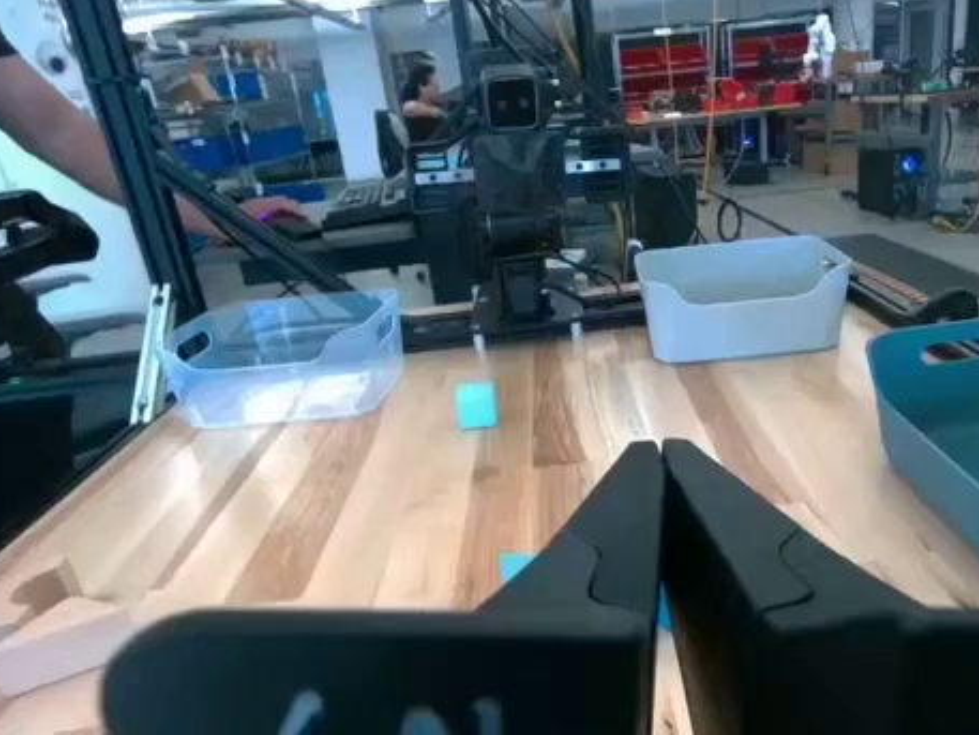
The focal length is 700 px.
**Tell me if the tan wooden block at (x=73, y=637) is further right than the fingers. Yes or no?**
No.

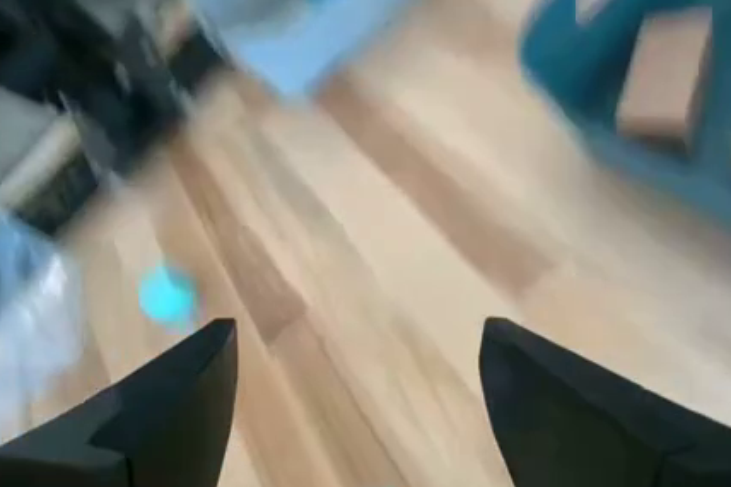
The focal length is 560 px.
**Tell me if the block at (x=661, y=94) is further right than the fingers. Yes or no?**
Yes.

